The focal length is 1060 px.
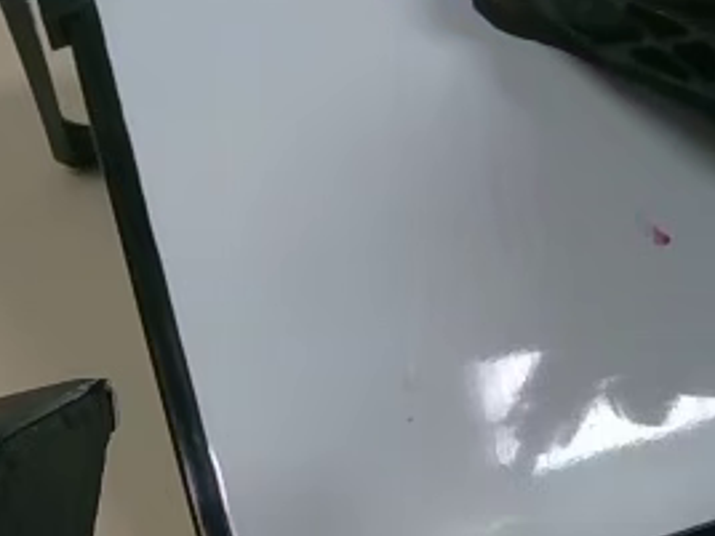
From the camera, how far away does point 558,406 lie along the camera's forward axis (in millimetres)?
166

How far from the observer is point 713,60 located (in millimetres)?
161

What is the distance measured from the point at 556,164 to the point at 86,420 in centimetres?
10.8

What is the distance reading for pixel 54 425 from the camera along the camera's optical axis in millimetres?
88

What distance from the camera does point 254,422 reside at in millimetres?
160

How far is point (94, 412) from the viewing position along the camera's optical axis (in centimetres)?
10.0

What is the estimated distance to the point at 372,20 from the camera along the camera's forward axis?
0.187 meters

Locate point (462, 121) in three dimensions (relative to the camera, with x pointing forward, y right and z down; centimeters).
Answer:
(18.2, 1.8, -2.5)

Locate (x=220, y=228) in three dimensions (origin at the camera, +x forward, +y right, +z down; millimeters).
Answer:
(170, -22, -6)

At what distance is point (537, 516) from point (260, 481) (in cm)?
4.3

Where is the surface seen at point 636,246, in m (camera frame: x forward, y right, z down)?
(0.178, 0.047, -0.003)

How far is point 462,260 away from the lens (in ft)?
0.568

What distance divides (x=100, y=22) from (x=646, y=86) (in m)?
0.096

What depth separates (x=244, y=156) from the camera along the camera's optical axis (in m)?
0.174

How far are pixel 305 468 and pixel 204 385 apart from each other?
0.020m

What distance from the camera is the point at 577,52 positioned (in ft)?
0.619

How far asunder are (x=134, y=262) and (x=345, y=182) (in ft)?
0.120

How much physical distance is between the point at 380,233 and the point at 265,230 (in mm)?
19
